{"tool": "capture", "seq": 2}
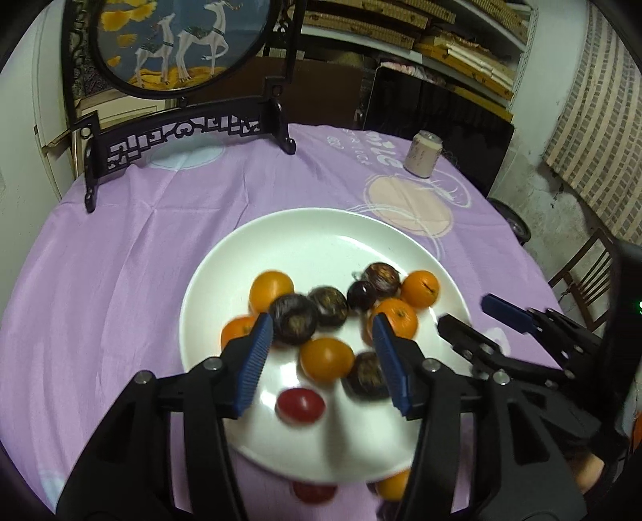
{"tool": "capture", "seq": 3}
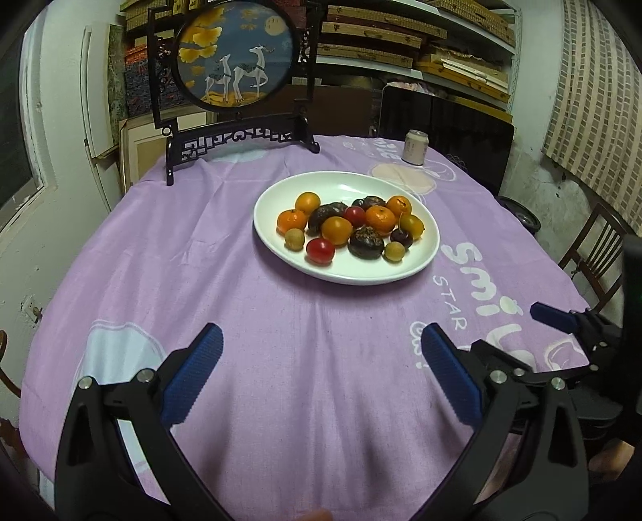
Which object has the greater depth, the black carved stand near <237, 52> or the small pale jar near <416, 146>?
The small pale jar

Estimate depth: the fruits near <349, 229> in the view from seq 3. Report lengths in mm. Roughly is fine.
Around 303 mm

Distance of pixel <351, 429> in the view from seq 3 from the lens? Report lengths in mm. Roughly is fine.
Around 157 mm

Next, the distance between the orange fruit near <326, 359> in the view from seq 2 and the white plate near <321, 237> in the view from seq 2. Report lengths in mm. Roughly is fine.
Around 141 mm

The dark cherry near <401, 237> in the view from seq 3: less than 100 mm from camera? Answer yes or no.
No

